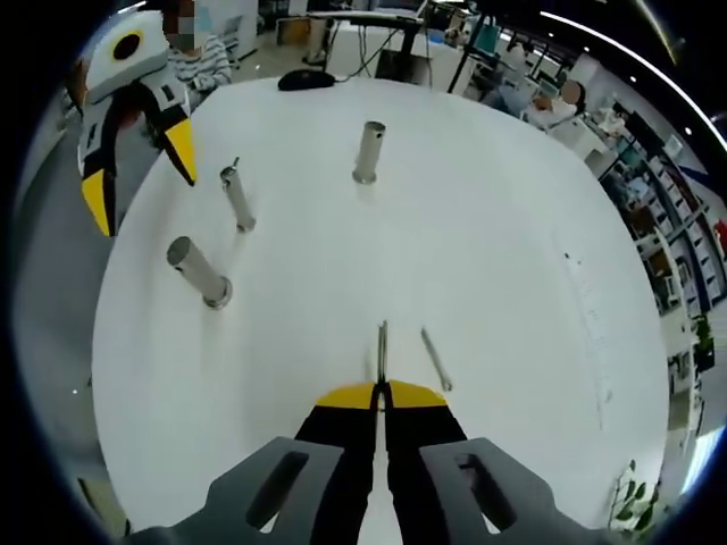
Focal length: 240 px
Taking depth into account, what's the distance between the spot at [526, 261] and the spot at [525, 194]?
14 cm
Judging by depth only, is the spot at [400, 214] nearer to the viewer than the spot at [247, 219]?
No
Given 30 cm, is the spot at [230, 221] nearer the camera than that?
Yes
